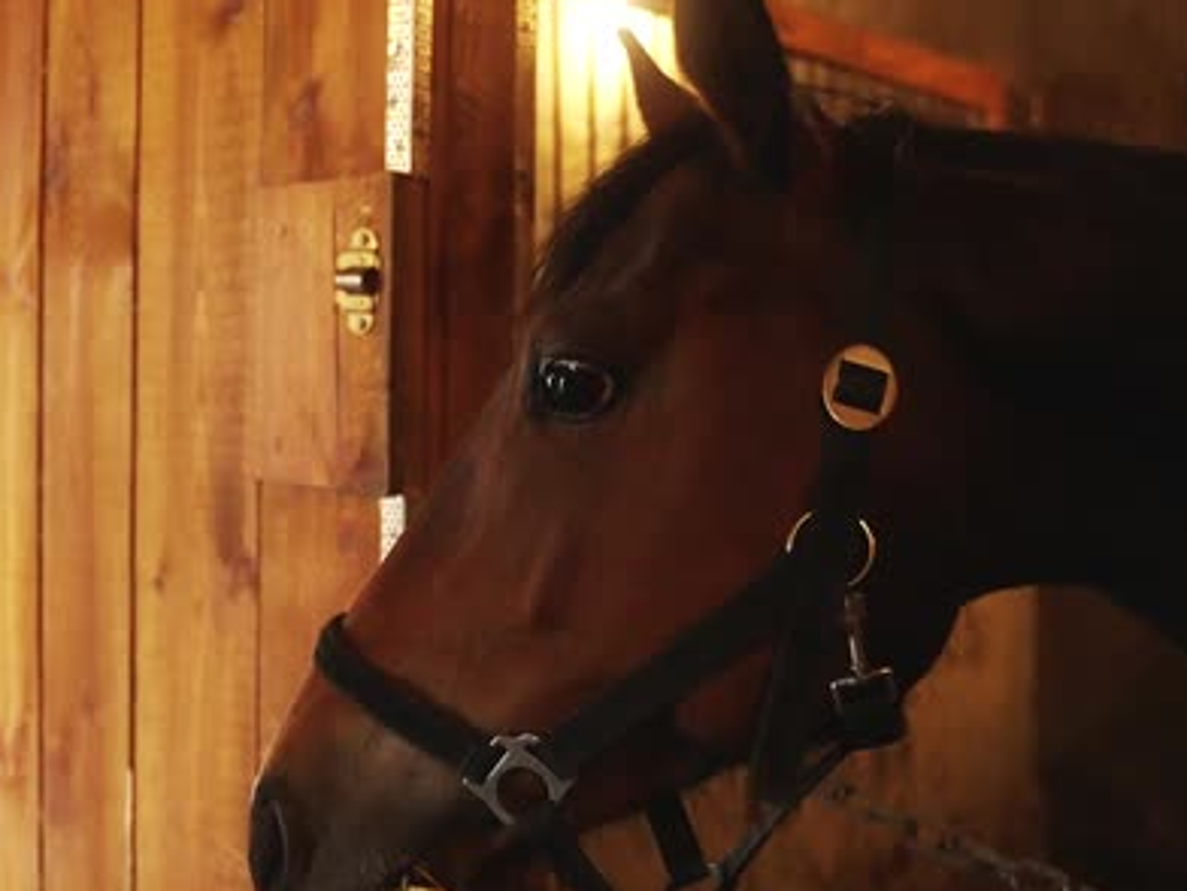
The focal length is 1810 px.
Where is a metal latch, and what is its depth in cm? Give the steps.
Position in the image: (358, 280)
Opposite edges: (355, 334), (361, 228)
Size in the image = sqrt((361 - 355)**2 + (334 - 228)**2) = 106 px
Physical size ~ 7.2 cm
Depth = focal length * physical size / size in the image = 1810 * 7.2 / 106 = 122.9 cm
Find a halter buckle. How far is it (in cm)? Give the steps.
Position in the image: (516, 765)
Opposite edges: (464, 786), (573, 780)
Size in the image = sqrt((573 - 464)**2 + (786 - 780)**2) = 109 px
Physical size ~ 6.1 cm
Depth = focal length * physical size / size in the image = 1810 * 6.1 / 109 = 101.3 cm
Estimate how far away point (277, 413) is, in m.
1.301
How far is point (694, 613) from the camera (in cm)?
101.4
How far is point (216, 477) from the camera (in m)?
1.366
